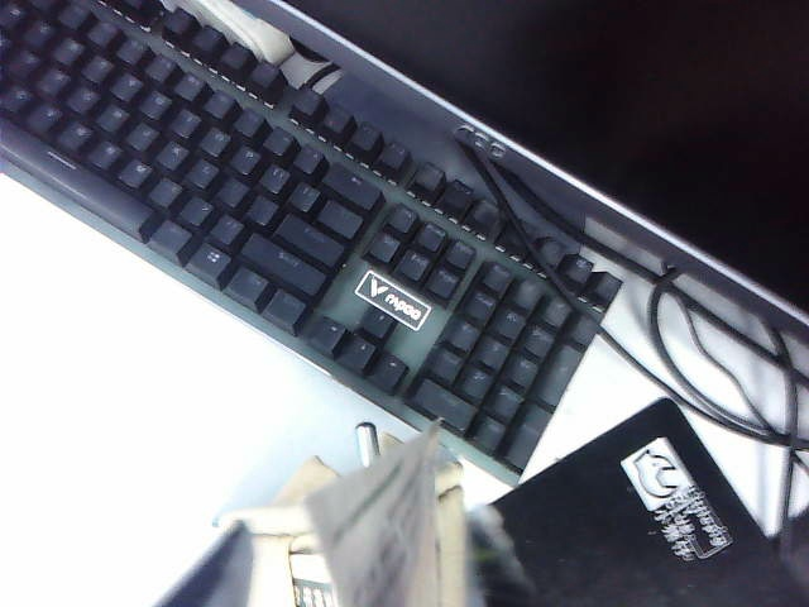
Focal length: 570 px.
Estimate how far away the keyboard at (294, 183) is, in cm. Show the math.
Real span ≈ 13.3 cm
Endpoints: (222, 305), (341, 106)
Span in pixels = √((341 − 222)² + (305 − 106)²) = 232 px
Depth = focal length × real span / span in pixels = 570 × 13.3 / 232 = 32.7 cm
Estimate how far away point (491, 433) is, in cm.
31.1
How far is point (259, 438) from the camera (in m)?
0.328
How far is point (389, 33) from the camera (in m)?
0.225
